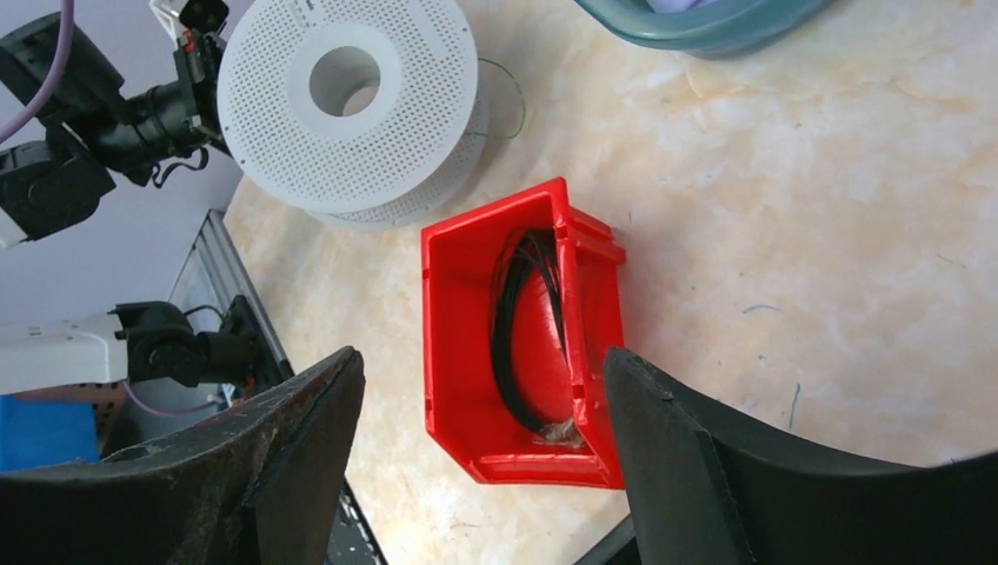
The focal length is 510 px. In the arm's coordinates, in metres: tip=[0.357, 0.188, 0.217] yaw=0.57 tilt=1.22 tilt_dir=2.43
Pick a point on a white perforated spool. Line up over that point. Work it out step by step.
White perforated spool: at (338, 164)
Spot straight below the gripper: (695, 388)
Error right in the image ~ -0.200 m
Error up in the image ~ 0.158 m
Image right, in the arm's axes = (cos(yaw), sin(yaw)) = (cos(0.57), sin(0.57)) = (0.842, 0.540)
Image up, in the arm's axes = (-sin(yaw), cos(yaw)) = (-0.540, 0.842)
Move = error right * image right + error up * image up = -0.200 * (0.842, 0.540) + 0.158 * (-0.540, 0.842) = (-0.254, 0.025) m
New position = tip + move = (0.357, 0.188) + (-0.254, 0.025) = (0.103, 0.213) m
Distance to move = sqrt((-0.254)**2 + 0.025**2) = 0.255 m
Already lined up (within 0.02 m)? 0.255 >= 0.02, so no
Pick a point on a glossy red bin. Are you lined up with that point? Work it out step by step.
Glossy red bin: at (493, 447)
Spot straight below the gripper: (695, 388)
Error right in the image ~ -0.133 m
Error up in the image ~ -0.038 m
Image right, in the arm's axes = (cos(yaw), sin(yaw)) = (cos(0.57), sin(0.57)) = (0.842, 0.540)
Image up, in the arm's axes = (-sin(yaw), cos(yaw)) = (-0.540, 0.842)
Move = error right * image right + error up * image up = -0.133 * (0.842, 0.540) + (-0.038) * (-0.540, 0.842) = (-0.091, -0.104) m
New position = tip + move = (0.357, 0.188) + (-0.091, -0.104) = (0.266, 0.084) m
Distance to move = sqrt((-0.091)**2 + (-0.104)**2) = 0.138 m
Lined up (within 0.02 m)? 0.138 >= 0.02, so no
